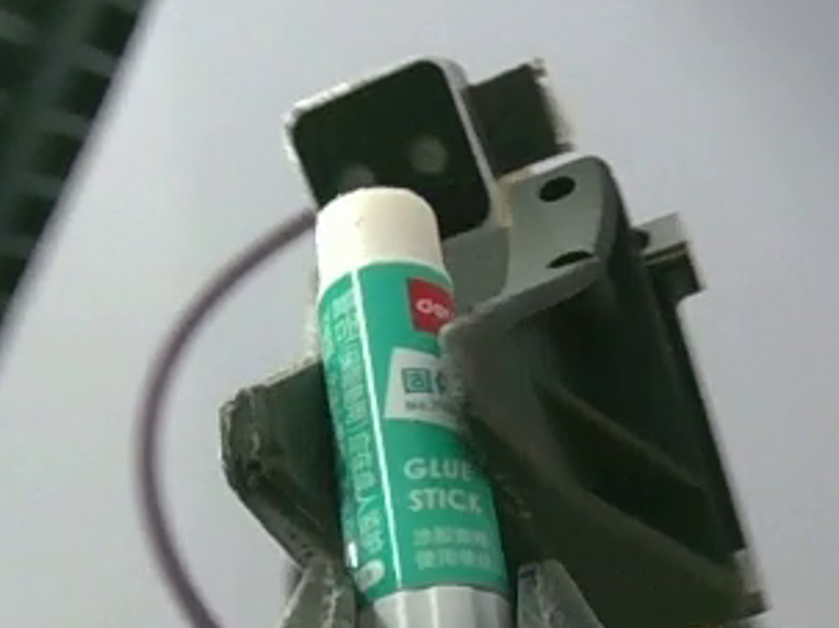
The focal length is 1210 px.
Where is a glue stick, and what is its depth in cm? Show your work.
Pixel: (413, 491)
Endpoints: (340, 469), (469, 454)
Apparent size = sqrt((469 - 340)^2 + (469 - 454)^2) = 130 px
Physical size ≈ 1.6 cm
Distance = focal length * physical size / apparent size = 1210 * 1.6 / 130 = 14.9 cm
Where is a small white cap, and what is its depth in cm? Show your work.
Pixel: (372, 228)
Endpoints: (315, 243), (435, 224)
Apparent size = sqrt((435 - 315)^2 + (243 - 224)^2) = 121 px
Physical size ≈ 1.7 cm
Distance = focal length * physical size / apparent size = 1210 * 1.7 / 121 = 17.0 cm
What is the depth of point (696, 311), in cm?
76.1
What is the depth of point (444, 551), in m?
0.143
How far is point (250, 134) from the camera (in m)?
0.845
